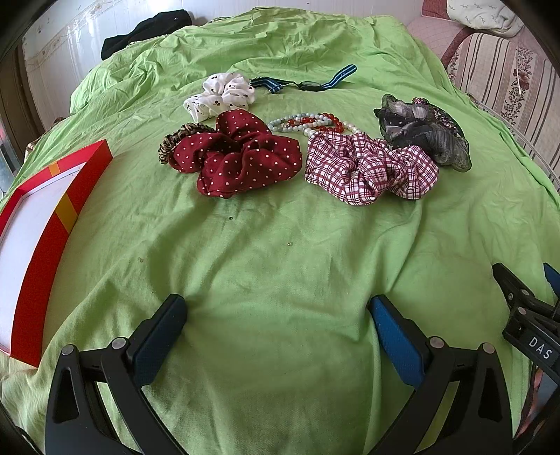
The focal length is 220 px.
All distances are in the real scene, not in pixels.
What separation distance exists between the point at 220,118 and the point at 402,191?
15.4 cm

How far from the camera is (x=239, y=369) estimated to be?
0.076 metres

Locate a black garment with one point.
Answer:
(147, 31)

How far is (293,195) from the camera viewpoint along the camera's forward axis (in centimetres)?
14.5

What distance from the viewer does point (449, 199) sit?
138 mm

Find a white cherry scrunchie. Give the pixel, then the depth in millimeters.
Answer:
(220, 94), 230 millimeters

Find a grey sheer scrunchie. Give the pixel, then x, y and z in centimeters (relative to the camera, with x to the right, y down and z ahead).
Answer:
[424, 133], at (11.4, -7.9, 12.6)

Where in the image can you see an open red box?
[38, 238]

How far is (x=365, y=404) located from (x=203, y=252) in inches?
4.41

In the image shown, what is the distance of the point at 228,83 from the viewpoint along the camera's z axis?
0.731 feet

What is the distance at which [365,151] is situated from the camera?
0.124m

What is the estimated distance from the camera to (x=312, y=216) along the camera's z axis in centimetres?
13.2

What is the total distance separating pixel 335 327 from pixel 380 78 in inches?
18.11

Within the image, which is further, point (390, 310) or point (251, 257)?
point (251, 257)

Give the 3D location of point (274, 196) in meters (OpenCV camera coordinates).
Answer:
(-0.003, -0.026, 0.145)

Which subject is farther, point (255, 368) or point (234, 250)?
point (234, 250)

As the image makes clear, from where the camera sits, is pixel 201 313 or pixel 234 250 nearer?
pixel 201 313

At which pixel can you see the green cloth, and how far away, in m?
(280, 252), 0.116 m

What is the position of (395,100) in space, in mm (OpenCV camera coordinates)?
(119, -135, 164)

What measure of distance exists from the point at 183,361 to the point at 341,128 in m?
0.250

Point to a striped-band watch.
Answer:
(308,83)

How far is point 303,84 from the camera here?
0.329 meters

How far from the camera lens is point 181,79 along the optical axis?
36.6 cm
